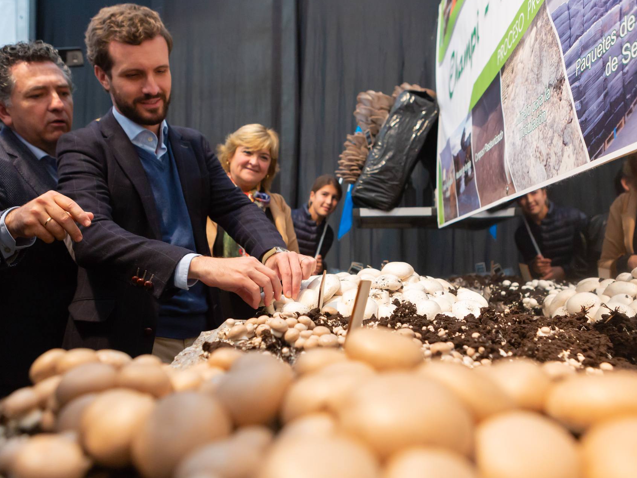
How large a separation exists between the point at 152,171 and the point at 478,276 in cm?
131

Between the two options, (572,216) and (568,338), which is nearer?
(568,338)

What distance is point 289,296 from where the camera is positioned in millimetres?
1015

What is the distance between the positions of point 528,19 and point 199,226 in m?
0.94

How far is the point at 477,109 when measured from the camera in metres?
1.50

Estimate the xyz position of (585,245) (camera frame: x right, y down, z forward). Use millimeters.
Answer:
(637, 17, 1120)

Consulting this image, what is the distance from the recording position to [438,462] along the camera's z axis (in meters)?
0.23

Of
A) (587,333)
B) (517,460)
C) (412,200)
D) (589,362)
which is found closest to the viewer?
(517,460)

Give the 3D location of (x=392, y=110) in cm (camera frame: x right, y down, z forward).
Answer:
(40, -69, 252)

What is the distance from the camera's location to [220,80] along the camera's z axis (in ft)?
11.4

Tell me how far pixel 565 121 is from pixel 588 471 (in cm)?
79

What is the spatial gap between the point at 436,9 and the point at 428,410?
3.46 meters

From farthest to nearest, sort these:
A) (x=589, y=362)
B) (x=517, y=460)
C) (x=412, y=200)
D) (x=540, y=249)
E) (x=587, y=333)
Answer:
(x=412, y=200) → (x=540, y=249) → (x=587, y=333) → (x=589, y=362) → (x=517, y=460)

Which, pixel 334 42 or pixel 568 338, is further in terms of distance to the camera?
pixel 334 42

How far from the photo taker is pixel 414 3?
320 cm

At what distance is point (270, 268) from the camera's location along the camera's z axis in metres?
1.04

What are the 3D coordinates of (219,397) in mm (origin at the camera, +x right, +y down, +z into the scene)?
(-65, 105, 304)

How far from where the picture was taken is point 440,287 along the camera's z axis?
3.94 feet

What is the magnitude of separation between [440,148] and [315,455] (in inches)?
84.7

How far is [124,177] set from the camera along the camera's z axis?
113cm

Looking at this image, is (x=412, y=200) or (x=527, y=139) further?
(x=412, y=200)

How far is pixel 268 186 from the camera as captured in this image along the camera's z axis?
2524mm

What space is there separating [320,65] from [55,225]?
2.85m
